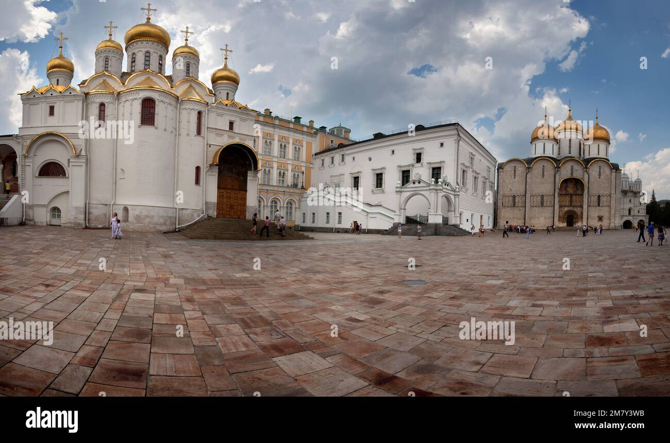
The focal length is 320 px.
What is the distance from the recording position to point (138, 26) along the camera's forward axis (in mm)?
29266

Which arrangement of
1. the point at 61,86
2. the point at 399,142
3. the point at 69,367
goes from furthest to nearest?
the point at 399,142
the point at 61,86
the point at 69,367

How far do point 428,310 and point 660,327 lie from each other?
3135 mm

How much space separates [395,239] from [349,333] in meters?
22.6

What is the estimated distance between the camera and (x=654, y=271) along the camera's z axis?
870 cm

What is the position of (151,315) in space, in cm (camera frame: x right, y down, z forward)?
(-289, 148, 501)

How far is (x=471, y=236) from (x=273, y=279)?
1220 inches

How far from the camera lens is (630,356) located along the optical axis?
361 cm

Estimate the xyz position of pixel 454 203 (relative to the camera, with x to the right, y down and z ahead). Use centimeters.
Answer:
(1382, -211, 3662)

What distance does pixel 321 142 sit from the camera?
52625 millimetres

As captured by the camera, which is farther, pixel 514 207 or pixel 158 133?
pixel 514 207

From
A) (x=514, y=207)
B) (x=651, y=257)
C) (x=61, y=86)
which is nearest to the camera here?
(x=651, y=257)

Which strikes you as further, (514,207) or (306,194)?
(514,207)

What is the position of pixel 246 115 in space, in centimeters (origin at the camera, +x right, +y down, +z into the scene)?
(-874, -1041, 3122)

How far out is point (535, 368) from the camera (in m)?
3.45

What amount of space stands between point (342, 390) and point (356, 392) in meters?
0.14

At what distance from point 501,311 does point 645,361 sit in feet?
7.50

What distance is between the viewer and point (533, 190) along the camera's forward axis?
58438 millimetres

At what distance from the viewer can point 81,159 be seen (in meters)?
24.9

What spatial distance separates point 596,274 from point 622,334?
556 cm

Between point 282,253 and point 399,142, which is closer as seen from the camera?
point 282,253

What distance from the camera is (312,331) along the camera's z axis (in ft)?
15.1

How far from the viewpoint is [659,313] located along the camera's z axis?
16.4 feet
